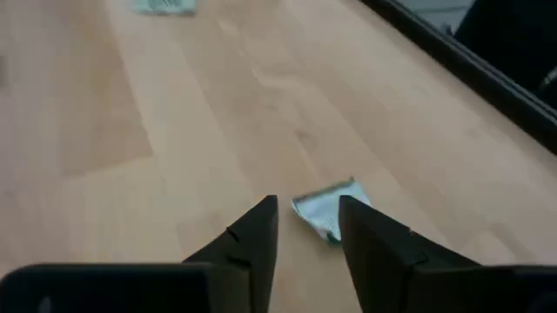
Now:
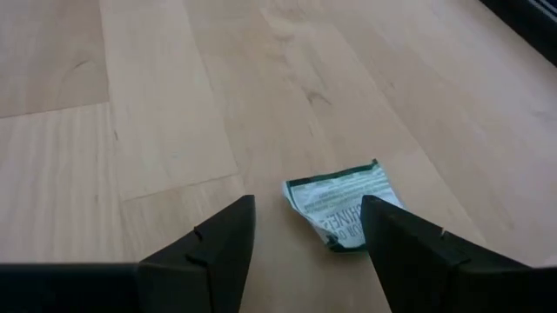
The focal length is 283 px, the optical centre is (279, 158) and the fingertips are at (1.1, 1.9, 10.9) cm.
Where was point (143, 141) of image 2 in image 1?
[181, 181]
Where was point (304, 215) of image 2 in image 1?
[307, 220]
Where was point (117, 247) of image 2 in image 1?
[180, 256]
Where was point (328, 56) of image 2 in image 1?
[309, 103]
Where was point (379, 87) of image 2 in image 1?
[351, 125]
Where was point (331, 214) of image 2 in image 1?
[326, 218]
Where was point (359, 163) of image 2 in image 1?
[341, 180]
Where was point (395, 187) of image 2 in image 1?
[369, 195]
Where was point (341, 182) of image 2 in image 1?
[330, 194]
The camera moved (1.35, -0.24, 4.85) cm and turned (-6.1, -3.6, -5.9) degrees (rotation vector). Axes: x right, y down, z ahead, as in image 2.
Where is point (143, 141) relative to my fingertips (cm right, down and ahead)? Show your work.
In image 1: (181, 181)
Lens distortion: small
With the camera's turn undone = (181, 181) rotated by (6.1, 3.6, 5.9) degrees = (200, 142)
Shift in x = 200 - 143 = 57 px
Pixels from centre = 200 - 279 = -79 px
Depth = (focal length * move right - pixels from centre * move ahead) / shift = (283 * 1.35 - (-79) * 4.85) / 57 = (382.05 - (-383.15)) / 57 = 765.2 / 57 = 13.4 cm
Right of the camera = (x - centre x) * depth / focal length = (143 - 279) * 13.4 / 283 = -6.4 cm
Down from the camera = (y - centre y) * depth / focal length = (141 - 158) * 13.4 / 283 = -0.8 cm
Offset = (right, down, depth) - fingertips = (-6.4, -0.8, 13.4) - (1.1, 1.9, 10.9) = (-7.5, -2.7, 2.5) cm
Between the fingers? no
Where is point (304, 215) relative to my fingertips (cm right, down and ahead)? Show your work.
In image 1: (307, 220)
Lens distortion: small
With the camera's turn undone = (307, 220) rotated by (6.1, 3.6, 5.9) degrees = (319, 193)
Shift in y = 193 - 215 = -22 px
Pixels from centre = 193 - 158 = 35 px
Depth = (focal length * move down - pixels from centre * move ahead) / shift = (283 * (-0.24) - 35 * 4.85) / (-22) = (-67.92 - 169.75) / (-22) = -237.67 / (-22) = 10.8 cm
Right of the camera = (x - centre x) * depth / focal length = (304 - 279) * 10.8 / 283 = 1.0 cm
Down from the camera = (y - centre y) * depth / focal length = (215 - 158) * 10.8 / 283 = 2.2 cm
Offset = (right, down, depth) - fingertips = (1.0, 2.2, 10.8) - (1.1, 1.9, 10.9) = (-0.1, 0.3, -0.1) cm
Between the fingers? yes
